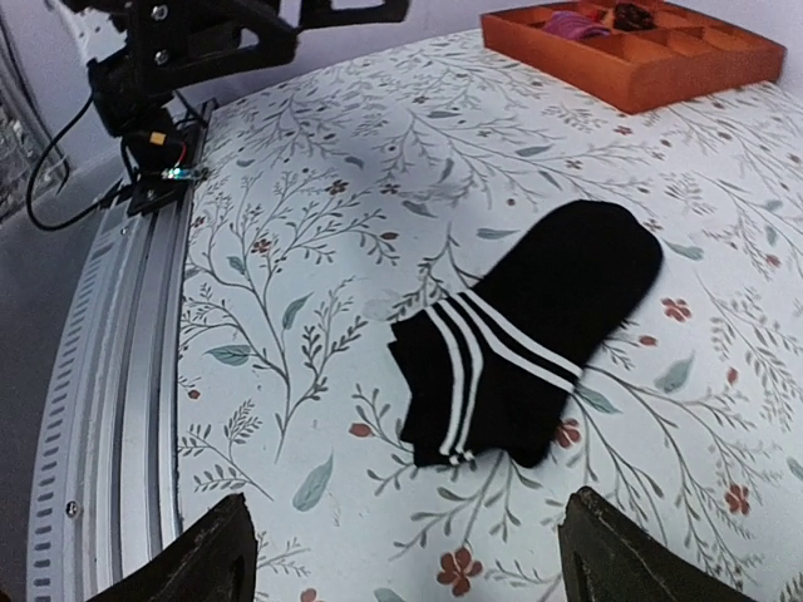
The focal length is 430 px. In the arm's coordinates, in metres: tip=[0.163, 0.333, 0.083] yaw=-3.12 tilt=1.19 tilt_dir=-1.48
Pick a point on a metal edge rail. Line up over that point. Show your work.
Metal edge rail: pixel (104, 492)
Spot straight below the gripper: (443, 556)
Gap right in the picture ~ -0.188 m
Gap up in the picture ~ 0.022 m
Picture right, in the arm's axes = (cos(yaw), sin(yaw)) = (cos(-3.12), sin(-3.12)) = (-1.000, -0.022)
Picture up, in the arm's axes = (-sin(yaw), cos(yaw)) = (0.022, -1.000)
Move = gap right * picture right + gap up * picture up = -0.188 * (-1.000, -0.022) + 0.022 * (0.022, -1.000) = (0.188, -0.018) m
Target = tip + move = (0.163, 0.333) + (0.188, -0.018) = (0.351, 0.315) m
Length of the move = sqrt(0.188**2 + (-0.018)**2) = 0.189 m
Lined up already (within 0.02 m)? 0.189 >= 0.02, so no
